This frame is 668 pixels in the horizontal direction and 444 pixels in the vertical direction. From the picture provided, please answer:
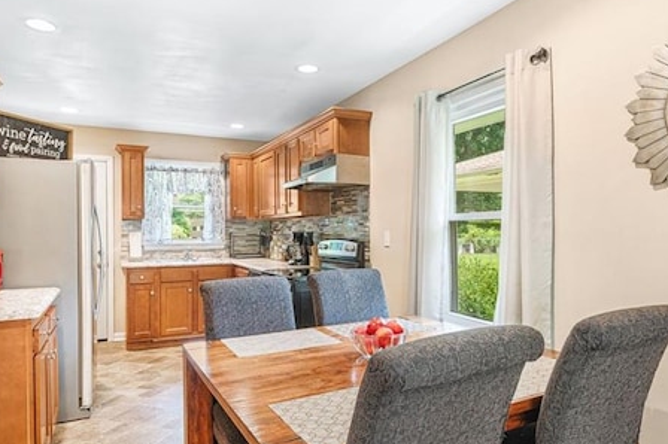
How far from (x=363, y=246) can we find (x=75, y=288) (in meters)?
2.17

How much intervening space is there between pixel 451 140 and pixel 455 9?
0.80 m

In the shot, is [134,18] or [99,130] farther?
[99,130]

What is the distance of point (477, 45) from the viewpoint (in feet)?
9.33

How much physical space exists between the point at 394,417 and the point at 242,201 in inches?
198

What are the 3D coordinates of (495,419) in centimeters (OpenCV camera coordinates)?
(40, 48, 112)

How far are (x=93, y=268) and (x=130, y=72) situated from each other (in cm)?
148

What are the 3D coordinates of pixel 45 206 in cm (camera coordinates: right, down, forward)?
(-182, -9, 303)

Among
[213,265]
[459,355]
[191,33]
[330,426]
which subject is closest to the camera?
[459,355]

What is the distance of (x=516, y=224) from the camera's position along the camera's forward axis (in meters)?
2.42

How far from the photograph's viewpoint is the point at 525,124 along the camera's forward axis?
242cm

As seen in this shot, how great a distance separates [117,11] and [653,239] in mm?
2872

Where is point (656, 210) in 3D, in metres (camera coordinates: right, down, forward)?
(1.30, -0.04, 1.88)

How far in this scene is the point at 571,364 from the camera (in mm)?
1199

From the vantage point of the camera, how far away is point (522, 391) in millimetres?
1454

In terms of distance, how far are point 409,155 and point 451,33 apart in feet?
2.83

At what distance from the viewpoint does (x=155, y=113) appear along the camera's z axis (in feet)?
15.9

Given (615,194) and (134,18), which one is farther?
(134,18)

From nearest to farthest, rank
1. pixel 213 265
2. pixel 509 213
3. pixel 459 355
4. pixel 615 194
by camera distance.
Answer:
1. pixel 459 355
2. pixel 615 194
3. pixel 509 213
4. pixel 213 265

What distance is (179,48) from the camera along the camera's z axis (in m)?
3.17

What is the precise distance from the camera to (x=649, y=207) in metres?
1.91

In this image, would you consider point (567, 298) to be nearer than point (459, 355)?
No

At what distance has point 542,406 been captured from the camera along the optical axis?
4.22ft
